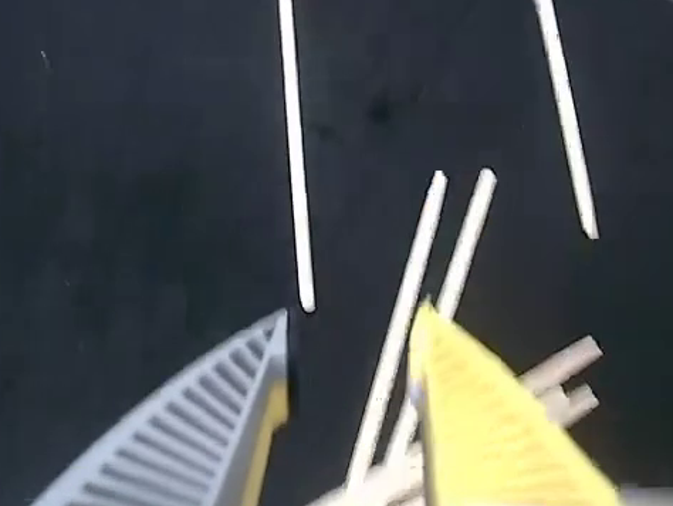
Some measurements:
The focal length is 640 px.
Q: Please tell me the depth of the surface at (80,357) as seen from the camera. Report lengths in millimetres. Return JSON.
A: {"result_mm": 283}
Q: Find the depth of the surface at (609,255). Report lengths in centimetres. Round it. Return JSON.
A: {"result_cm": 34}
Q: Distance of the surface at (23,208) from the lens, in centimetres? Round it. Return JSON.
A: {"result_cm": 30}
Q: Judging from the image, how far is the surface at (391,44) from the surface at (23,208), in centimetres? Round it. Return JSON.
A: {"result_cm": 21}
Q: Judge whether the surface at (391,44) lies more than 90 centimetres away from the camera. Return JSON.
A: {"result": false}
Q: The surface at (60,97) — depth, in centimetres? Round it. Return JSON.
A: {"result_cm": 32}
